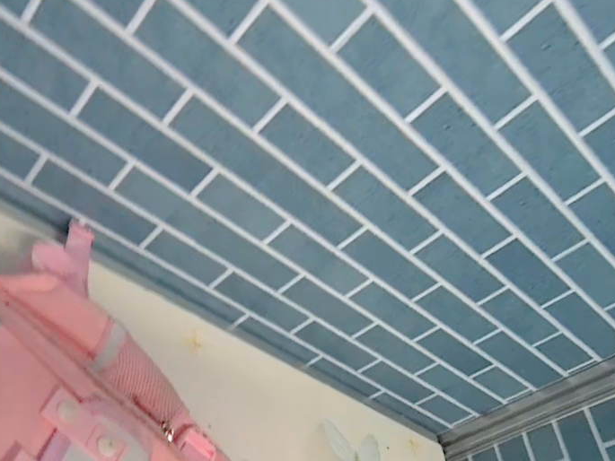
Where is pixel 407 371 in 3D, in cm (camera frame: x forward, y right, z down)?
(81.7, 12.3, 17.9)

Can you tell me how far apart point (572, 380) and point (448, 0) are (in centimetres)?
56.5

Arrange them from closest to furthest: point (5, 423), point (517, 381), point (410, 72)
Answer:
point (5, 423) → point (410, 72) → point (517, 381)

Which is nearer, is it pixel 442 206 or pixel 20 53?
pixel 20 53

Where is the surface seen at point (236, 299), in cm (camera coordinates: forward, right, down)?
(66.9, -8.3, 7.4)

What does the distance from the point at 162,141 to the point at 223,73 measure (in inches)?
3.00

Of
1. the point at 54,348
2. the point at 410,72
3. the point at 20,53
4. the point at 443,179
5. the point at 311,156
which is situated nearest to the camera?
the point at 54,348

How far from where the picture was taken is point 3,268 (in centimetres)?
45.7

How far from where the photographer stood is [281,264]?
2.103ft

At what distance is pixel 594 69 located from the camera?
0.55 metres

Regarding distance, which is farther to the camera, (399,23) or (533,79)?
(533,79)

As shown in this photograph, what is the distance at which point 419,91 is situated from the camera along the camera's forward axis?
0.53 metres

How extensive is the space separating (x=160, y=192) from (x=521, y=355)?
20.34 inches

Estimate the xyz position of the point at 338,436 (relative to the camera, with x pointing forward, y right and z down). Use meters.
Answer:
(0.697, 0.032, 0.227)

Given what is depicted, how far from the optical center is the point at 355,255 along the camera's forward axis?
64.9cm

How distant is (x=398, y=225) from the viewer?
2.064 ft

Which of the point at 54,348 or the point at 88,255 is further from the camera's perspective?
the point at 88,255

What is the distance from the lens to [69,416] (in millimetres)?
348

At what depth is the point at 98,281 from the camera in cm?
53.6

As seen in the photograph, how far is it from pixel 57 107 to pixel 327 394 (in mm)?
435

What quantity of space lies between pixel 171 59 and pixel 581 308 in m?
0.54

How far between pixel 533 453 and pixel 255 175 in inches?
22.68

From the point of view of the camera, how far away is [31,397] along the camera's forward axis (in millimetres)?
340
